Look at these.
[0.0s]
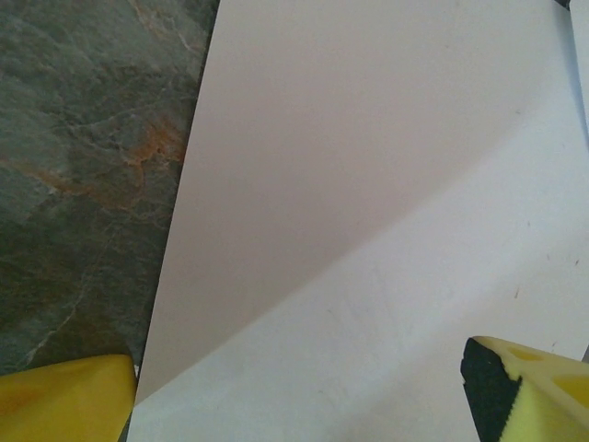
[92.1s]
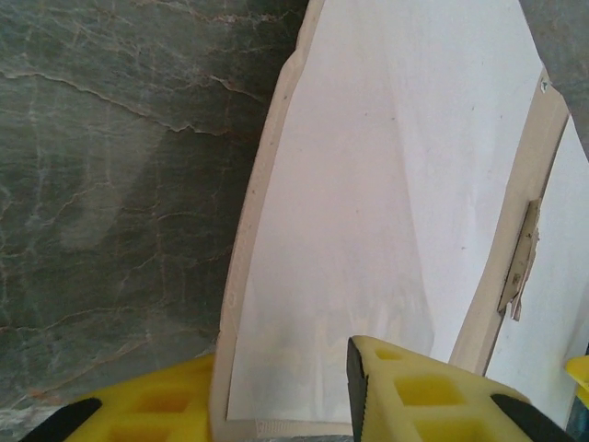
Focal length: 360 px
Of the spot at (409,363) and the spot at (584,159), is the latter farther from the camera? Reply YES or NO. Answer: YES
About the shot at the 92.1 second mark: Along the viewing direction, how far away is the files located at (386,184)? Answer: The distance between the lens and the files located at (386,184) is 188 millimetres.
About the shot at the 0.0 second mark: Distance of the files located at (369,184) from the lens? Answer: The scene depth at the files located at (369,184) is 107 millimetres.
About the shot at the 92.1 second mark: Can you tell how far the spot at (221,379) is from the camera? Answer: The camera sees the spot at (221,379) at a depth of 72 millimetres.
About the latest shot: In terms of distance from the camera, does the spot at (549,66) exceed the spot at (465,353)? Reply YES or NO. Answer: YES
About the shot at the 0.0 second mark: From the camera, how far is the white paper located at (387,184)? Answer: By my estimate, the white paper located at (387,184) is 110 millimetres from the camera.
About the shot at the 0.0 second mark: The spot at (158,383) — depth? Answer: The depth of the spot at (158,383) is 98 millimetres.
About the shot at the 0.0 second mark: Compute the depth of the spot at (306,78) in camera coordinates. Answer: The picture puts the spot at (306,78) at a depth of 92 millimetres.
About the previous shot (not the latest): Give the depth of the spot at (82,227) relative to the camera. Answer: The distance between the camera and the spot at (82,227) comes out to 81 millimetres.
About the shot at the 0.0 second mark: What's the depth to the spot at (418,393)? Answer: The spot at (418,393) appears at a camera distance of 141 millimetres.
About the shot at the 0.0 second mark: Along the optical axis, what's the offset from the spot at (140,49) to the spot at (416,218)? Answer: Along the viewing axis, the spot at (416,218) lies beyond the spot at (140,49) by 41 millimetres.
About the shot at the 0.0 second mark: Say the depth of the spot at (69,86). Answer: In camera coordinates, the spot at (69,86) has a depth of 73 millimetres.
